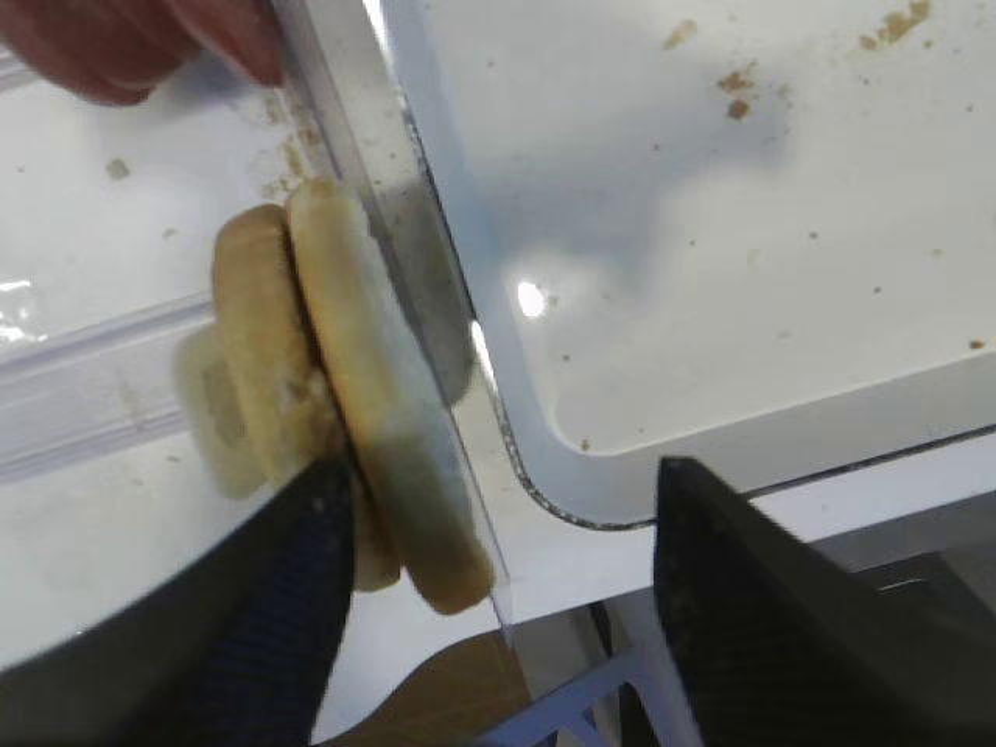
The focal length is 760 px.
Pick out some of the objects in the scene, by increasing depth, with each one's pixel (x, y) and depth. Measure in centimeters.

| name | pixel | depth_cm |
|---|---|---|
| bread slice | [402, 434] | 12.1 |
| bread slice | [285, 400] | 13.2 |
| white tray | [755, 240] | 21.4 |
| clear plastic container | [125, 456] | 23.0 |

